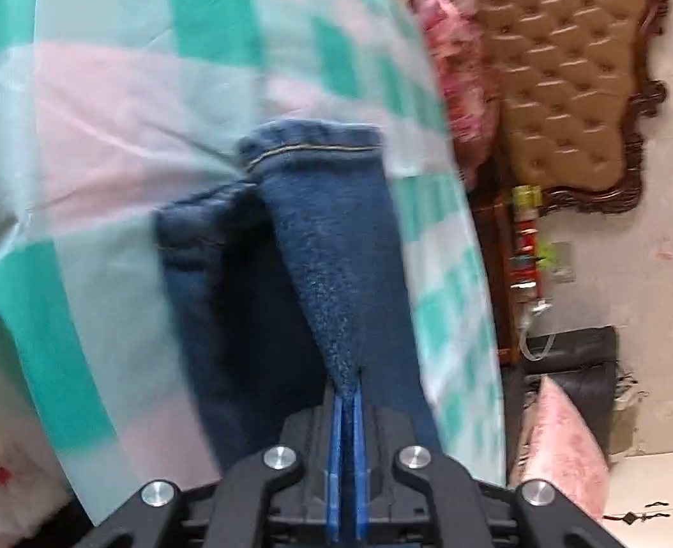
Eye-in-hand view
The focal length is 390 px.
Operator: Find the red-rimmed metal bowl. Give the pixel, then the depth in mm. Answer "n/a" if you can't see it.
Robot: n/a
Operator: Taking 900 mm as the threshold, is the tufted tan headboard at (563,55) beyond it from the camera? Answer "n/a" if you can't see it.
Robot: Yes
